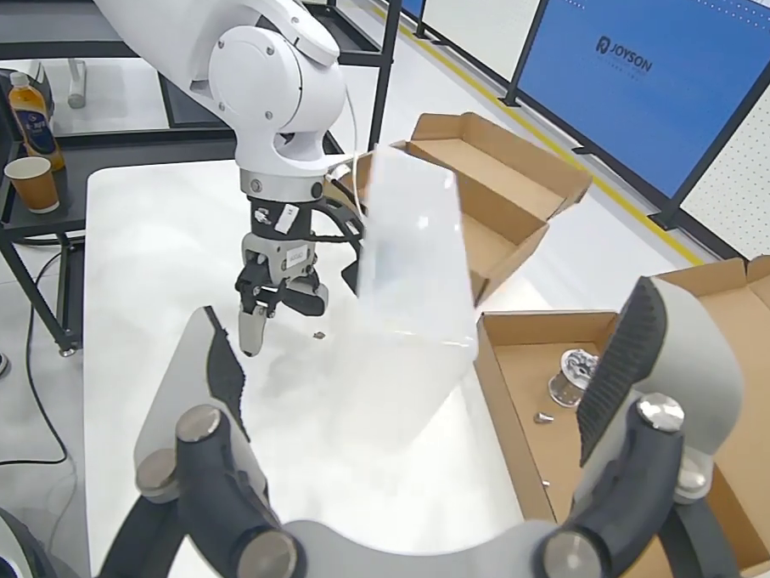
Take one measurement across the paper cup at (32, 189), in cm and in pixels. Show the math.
Real size ≈ 11.3 cm
Endpoints: (25, 157), (38, 213)
Size in the image = √((38 − 25)² + (213 − 157)²) = 57 px
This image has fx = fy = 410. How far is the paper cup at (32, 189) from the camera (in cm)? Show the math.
Distance from the camera = focal length × real size / size in the image = 410 × 11.3 / 57 = 81.3 cm
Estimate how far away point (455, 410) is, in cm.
46.6
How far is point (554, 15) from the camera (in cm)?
236.5
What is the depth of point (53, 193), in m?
0.789
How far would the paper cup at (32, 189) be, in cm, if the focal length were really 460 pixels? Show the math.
Distance from the camera = focal length × real size / size in the image = 460 × 11.3 / 57 = 91.2 cm
